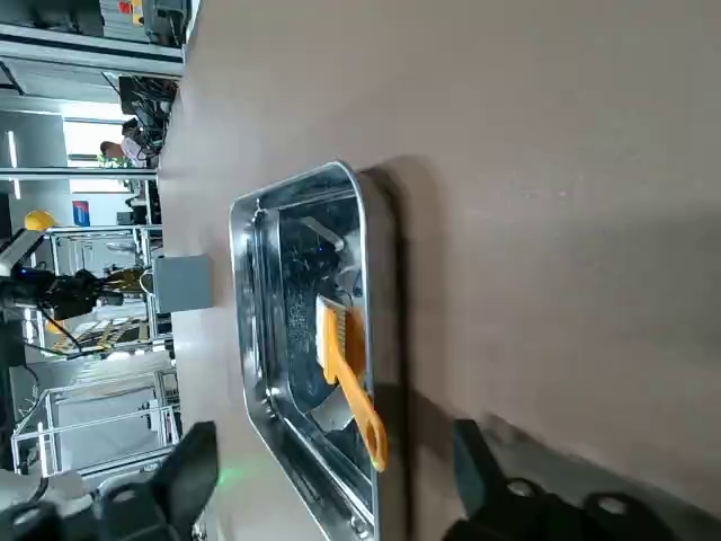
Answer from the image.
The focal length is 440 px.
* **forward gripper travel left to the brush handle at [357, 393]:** 0.034 meters
